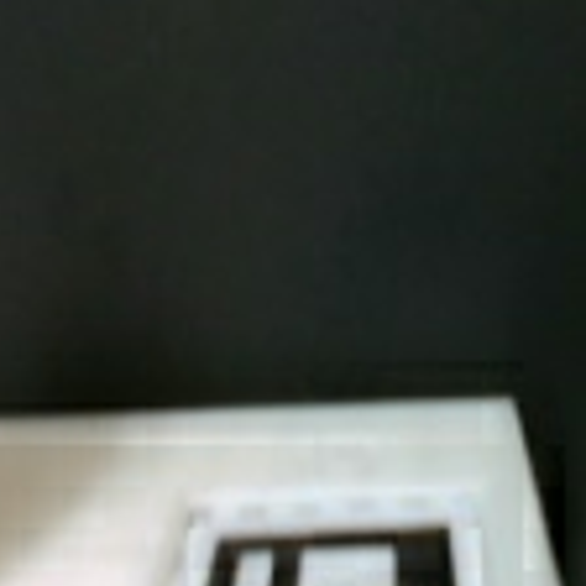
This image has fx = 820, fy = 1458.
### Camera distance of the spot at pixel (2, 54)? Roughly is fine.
Roughly 0.09 metres.

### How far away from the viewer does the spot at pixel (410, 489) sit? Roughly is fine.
Maybe 0.08 metres.

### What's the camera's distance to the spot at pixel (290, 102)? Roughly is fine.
Approximately 0.09 metres.

